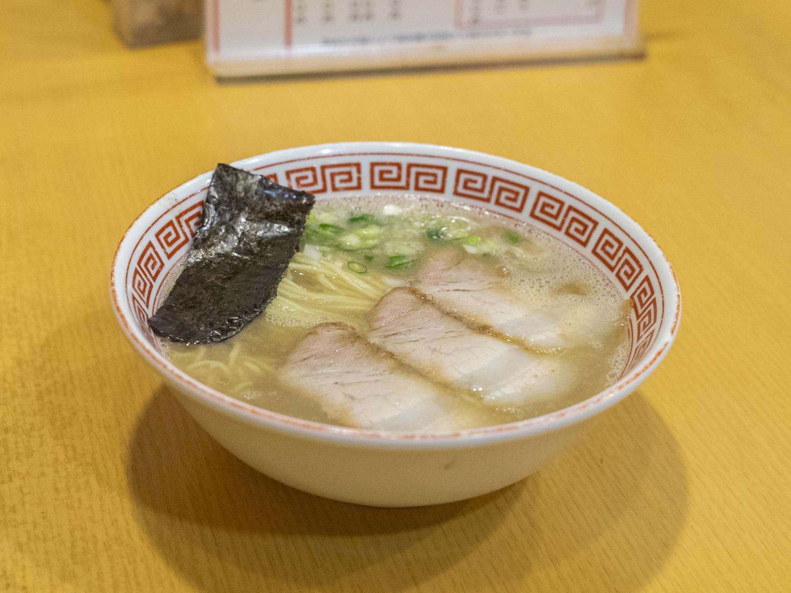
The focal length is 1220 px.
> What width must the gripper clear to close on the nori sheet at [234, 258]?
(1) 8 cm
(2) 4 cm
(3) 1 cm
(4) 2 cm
(2)
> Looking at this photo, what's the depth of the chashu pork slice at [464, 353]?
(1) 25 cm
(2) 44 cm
(2)
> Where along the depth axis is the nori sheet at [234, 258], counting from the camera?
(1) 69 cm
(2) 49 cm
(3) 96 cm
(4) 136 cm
(2)
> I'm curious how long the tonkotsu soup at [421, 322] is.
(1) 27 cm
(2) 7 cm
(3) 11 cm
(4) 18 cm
(4)
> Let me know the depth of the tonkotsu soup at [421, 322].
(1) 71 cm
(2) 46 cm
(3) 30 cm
(2)
